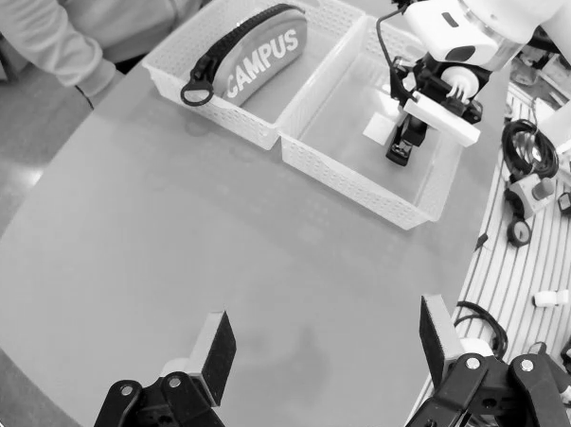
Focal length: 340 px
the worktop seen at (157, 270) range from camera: 15.4 in
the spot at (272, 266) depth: 16.0 in
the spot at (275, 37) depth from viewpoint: 18.0 in
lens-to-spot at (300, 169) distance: 17.7 in
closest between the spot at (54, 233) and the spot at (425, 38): the spot at (425, 38)
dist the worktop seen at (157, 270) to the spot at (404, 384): 13.0 in
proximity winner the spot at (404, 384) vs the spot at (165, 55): the spot at (404, 384)
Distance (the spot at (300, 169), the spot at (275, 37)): 8.0 in
